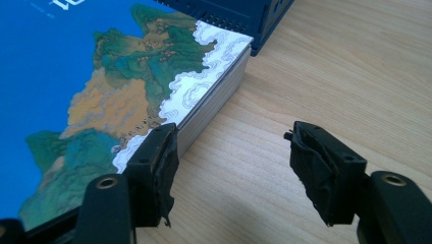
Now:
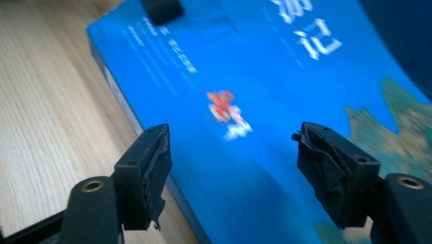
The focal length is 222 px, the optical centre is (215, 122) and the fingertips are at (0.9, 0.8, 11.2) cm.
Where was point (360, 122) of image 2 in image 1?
[105, 39]
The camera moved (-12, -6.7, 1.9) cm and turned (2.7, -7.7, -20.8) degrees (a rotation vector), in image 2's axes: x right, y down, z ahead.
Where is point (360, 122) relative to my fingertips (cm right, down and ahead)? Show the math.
In image 1: (105, 39)
Lens distortion: small
Corrected for the turn = (105, 39) rotated by (-2.7, 7.7, 20.8) degrees = (173, 28)
Parallax in x = 173 − 360 = -187 px
Pixels from centre = 173 − 215 = -42 px
Depth = (focal length × move right − pixels from centre × move ahead) / parallax = (222 × (-12) − (-42) × 1.9) / (-187) = (-2664 − (-79.8)) / (-187) = -2584.2 / (-187) = 13.8 cm
Right of the camera = (x − centre x) × depth / focal length = (360 − 215) × 13.8 / 222 = 9.0 cm
Down from the camera = (y − centre y) × depth / focal length = (122 − 122) × 13.8 / 222 = 0.0 cm
Offset = (right, down, depth) − fingertips = (9.0, 0.0, 13.8) − (0.9, 0.8, 11.2) = (8.1, -0.8, 2.6) cm
Between the fingers? no
